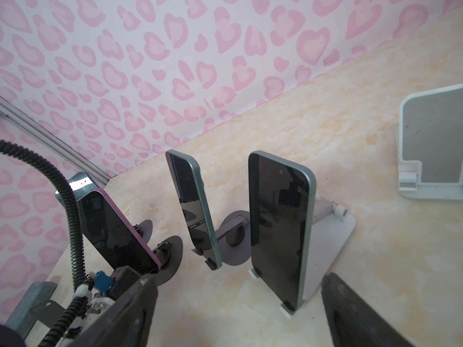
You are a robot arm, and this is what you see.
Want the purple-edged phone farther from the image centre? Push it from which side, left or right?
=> right
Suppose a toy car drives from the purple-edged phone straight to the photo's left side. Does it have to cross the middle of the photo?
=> no
